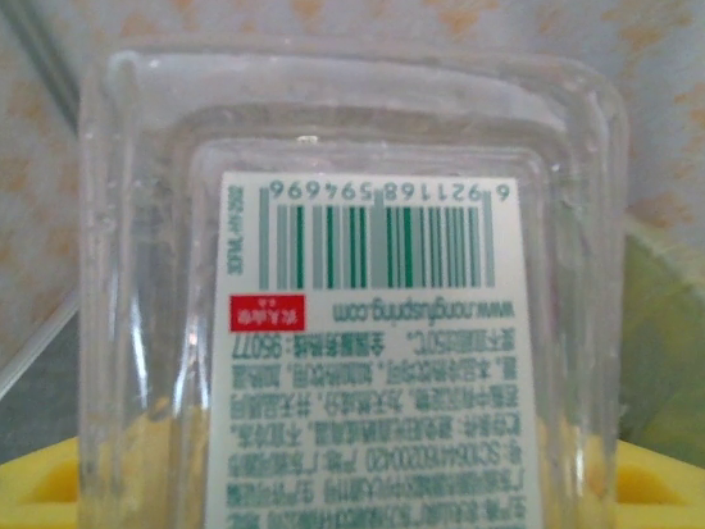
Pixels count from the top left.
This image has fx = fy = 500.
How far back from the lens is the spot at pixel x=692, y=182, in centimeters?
45.2cm
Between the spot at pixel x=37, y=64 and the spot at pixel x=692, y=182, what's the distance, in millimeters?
735mm
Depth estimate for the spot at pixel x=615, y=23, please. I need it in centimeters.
37.7cm
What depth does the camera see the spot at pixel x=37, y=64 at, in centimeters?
60.1cm
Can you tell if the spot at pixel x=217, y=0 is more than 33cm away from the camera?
yes
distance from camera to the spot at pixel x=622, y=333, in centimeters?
34.2cm
